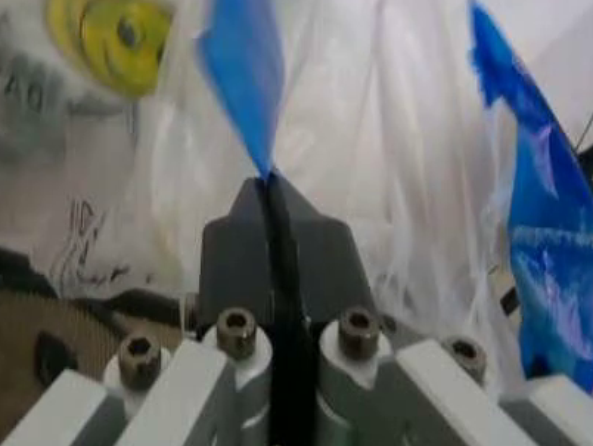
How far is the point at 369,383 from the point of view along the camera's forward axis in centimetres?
8.5

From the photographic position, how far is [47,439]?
0.064 meters

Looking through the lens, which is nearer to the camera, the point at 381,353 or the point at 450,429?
the point at 450,429

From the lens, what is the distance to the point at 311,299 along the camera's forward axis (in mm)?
99

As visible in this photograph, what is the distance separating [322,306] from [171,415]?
0.129ft

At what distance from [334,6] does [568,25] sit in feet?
1.163

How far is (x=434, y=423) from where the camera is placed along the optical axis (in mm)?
71

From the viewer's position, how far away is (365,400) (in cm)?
8.5

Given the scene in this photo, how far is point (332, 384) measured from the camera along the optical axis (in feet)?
0.292

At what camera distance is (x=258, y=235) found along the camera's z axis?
11.5cm

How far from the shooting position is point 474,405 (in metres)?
0.070

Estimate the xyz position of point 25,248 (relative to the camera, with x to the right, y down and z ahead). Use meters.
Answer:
(-0.322, 0.024, 0.532)

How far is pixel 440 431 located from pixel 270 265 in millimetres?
48

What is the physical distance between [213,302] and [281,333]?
0.048 feet

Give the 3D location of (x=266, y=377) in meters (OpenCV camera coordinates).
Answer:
(-0.006, 0.021, 0.087)

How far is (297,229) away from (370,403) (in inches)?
1.57

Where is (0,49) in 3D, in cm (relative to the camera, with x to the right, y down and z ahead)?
(-22.6, -10.0, 33.6)

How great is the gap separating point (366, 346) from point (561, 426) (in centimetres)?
2.9

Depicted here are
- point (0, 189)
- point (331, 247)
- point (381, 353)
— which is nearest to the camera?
point (381, 353)

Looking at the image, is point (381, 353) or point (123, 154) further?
point (123, 154)

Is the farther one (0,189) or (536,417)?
(0,189)

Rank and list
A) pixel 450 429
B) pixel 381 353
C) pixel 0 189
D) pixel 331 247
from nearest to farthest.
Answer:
pixel 450 429
pixel 381 353
pixel 331 247
pixel 0 189

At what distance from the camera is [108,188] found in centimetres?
46.3
